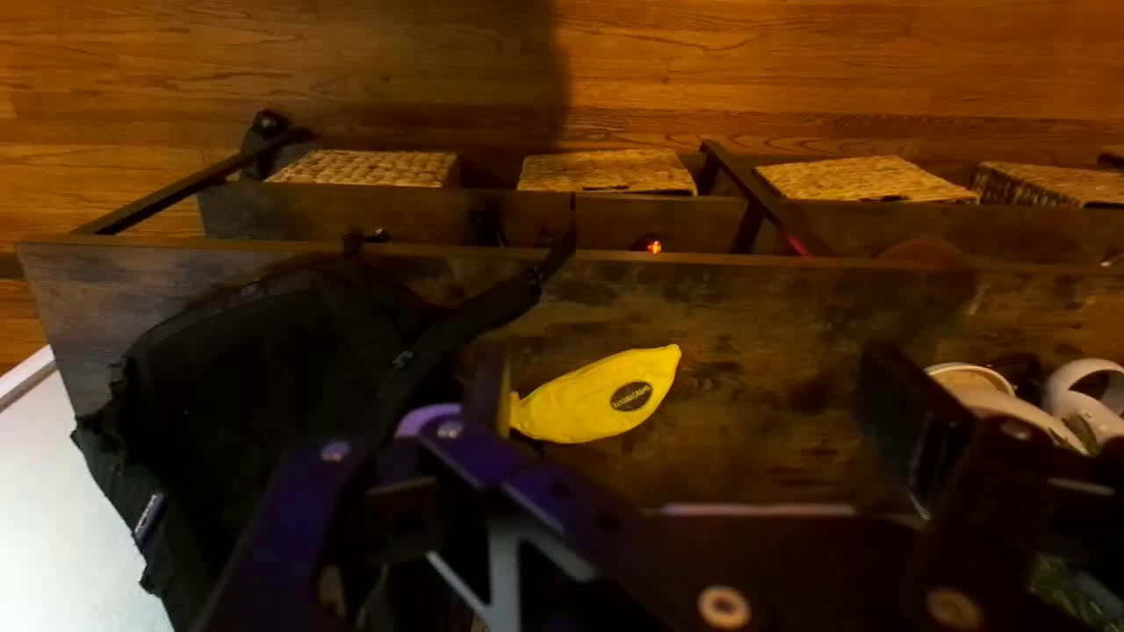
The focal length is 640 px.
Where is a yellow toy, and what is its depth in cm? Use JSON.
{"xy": [579, 407], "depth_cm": 72.7}
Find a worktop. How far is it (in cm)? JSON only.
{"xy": [772, 321], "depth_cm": 73.4}
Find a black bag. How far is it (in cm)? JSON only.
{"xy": [263, 377], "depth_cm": 66.9}
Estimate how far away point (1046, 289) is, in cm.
71.7
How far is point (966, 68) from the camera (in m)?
1.354
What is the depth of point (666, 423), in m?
0.797
